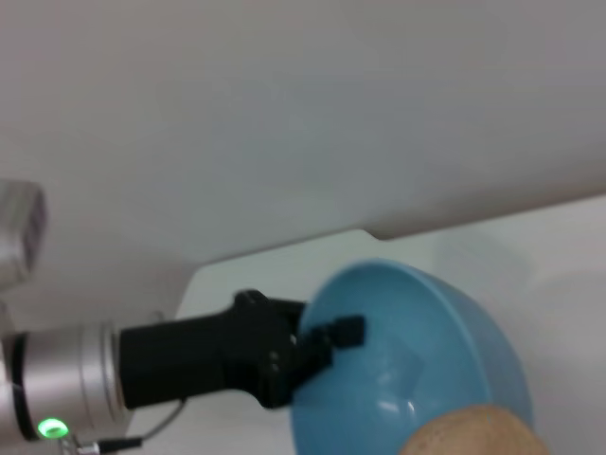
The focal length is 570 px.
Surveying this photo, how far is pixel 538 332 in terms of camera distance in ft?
1.303

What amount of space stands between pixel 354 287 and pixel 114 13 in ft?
0.885

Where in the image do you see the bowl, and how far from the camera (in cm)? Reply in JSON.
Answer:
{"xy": [418, 370], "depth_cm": 35.1}

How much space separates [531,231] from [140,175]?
397 millimetres

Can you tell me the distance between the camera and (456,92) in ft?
1.293

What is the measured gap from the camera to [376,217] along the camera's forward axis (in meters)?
0.574

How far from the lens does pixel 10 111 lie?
57.0 centimetres

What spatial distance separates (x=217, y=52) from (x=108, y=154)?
221 mm

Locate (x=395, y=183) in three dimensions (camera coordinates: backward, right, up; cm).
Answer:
(-51.3, 7.7, 4.1)

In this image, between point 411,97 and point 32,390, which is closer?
point 32,390

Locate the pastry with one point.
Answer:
[474,432]

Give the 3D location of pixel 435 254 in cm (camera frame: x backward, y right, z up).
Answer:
(-51.0, 11.2, -2.3)

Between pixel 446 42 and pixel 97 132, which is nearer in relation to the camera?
pixel 446 42

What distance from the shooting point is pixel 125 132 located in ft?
1.826

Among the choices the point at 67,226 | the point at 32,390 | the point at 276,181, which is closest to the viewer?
the point at 32,390

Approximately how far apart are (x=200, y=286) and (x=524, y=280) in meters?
0.504

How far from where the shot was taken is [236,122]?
1.637ft

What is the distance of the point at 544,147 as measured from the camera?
1.374 feet

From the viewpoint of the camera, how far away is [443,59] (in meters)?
0.373
